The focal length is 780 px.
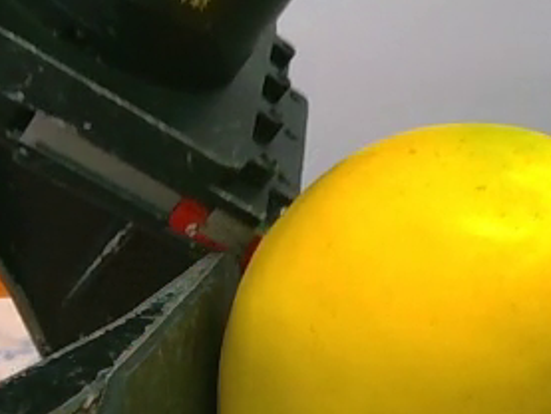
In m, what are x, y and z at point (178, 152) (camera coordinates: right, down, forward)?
(-0.016, -0.010, 0.139)

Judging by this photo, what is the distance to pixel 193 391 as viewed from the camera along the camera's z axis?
0.116 m

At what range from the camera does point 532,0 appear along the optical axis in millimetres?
571

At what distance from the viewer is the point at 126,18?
0.136 meters

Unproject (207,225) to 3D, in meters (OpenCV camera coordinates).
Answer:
(-0.012, 0.003, 0.148)

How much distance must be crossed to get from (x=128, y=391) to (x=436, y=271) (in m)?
0.039

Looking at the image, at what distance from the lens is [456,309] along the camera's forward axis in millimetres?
96

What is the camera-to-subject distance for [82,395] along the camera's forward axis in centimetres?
8.9

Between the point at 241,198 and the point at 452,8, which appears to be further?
the point at 452,8

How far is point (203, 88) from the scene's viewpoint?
15.2 cm

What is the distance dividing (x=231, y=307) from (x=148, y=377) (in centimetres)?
3.6

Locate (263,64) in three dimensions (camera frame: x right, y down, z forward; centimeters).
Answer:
(-0.2, -3.2, 17.6)

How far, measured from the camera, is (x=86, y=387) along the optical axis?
9.2cm

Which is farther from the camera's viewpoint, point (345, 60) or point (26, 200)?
point (345, 60)

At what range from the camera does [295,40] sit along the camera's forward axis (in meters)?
0.689

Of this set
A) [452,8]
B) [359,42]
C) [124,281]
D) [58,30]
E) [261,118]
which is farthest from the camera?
[359,42]

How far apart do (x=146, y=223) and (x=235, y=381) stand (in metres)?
0.044

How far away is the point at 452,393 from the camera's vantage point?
0.097m

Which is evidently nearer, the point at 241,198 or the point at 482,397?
the point at 482,397

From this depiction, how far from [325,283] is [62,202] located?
8.8 centimetres

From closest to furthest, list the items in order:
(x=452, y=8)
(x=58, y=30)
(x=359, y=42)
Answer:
(x=58, y=30)
(x=452, y=8)
(x=359, y=42)
